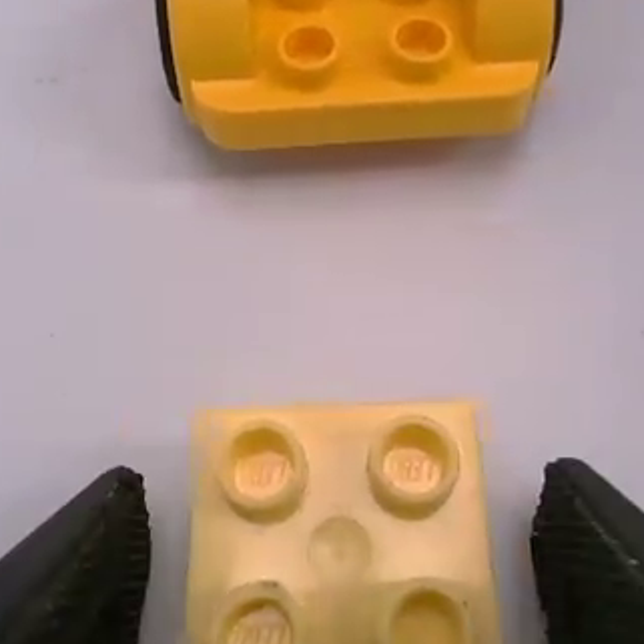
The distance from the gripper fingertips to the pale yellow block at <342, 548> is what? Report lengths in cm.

1.4

